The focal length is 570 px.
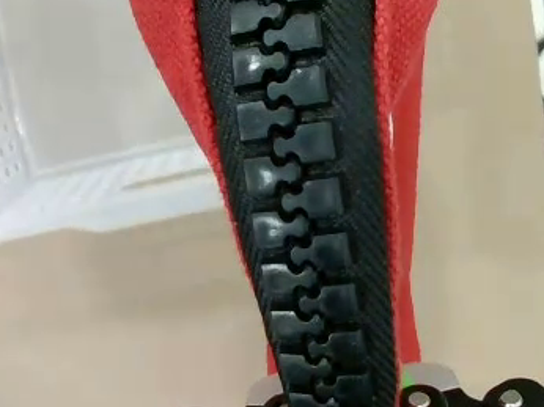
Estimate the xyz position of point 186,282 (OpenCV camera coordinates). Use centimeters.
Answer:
(-5.3, 4.8, 34.7)

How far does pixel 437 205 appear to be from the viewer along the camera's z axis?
339 millimetres

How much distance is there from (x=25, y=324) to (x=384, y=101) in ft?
1.13

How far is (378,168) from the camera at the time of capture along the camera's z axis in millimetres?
74

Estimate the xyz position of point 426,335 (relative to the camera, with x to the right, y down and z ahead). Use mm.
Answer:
(102, 89, 366)

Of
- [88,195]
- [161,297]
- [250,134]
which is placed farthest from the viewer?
[161,297]

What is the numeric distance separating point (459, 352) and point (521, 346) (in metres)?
0.05

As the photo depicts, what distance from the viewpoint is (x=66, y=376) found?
366mm

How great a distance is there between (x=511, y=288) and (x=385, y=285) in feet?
1.04

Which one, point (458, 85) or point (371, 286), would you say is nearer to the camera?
point (371, 286)

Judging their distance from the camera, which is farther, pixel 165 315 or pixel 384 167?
pixel 165 315

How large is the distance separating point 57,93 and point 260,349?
0.663 ft

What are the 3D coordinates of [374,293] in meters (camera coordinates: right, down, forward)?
(0.014, 0.012, 0.077)

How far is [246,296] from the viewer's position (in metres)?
0.35

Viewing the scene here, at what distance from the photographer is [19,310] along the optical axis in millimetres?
350

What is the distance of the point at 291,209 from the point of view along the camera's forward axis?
7.3cm

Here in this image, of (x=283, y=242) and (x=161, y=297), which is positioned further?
(x=161, y=297)

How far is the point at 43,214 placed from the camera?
25.6cm

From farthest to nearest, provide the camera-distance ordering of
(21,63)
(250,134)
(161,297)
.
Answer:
1. (161,297)
2. (21,63)
3. (250,134)

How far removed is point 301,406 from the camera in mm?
85

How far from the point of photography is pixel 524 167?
33.4 cm
